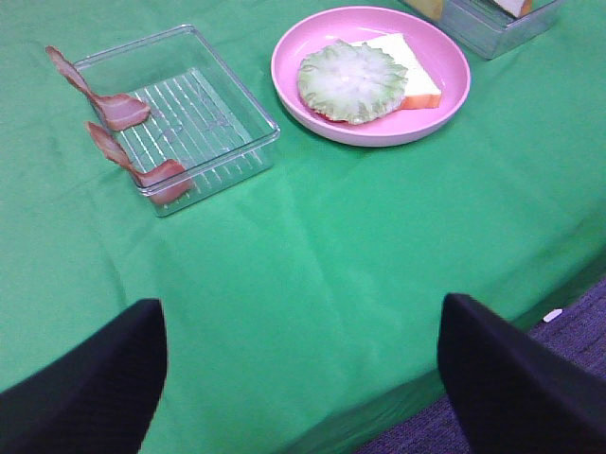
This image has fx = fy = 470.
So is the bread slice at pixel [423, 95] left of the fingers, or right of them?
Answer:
Right
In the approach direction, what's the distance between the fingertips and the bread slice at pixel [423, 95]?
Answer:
~391 mm
